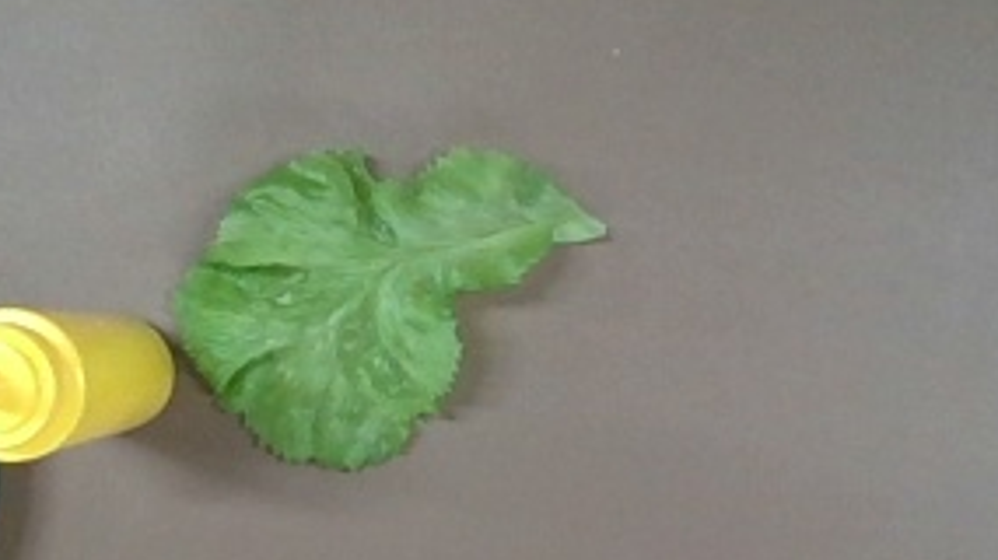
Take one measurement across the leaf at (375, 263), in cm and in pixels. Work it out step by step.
Actual size ~ 14.1 cm
Edges: (239, 410), (480, 151)
Size in pixels = sqrt((480 - 239)**2 + (410 - 151)**2) = 354 px
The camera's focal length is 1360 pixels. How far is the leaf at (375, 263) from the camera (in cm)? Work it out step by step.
Depth = focal length * actual size / size in pixels = 1360 * 14.1 / 354 = 54.2 cm
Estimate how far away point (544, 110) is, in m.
0.542
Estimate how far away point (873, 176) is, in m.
0.542
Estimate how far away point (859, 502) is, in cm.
55.5
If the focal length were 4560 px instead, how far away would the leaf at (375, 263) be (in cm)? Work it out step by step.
Depth = focal length * actual size / size in pixels = 4560 * 14.1 / 354 = 181.6 cm
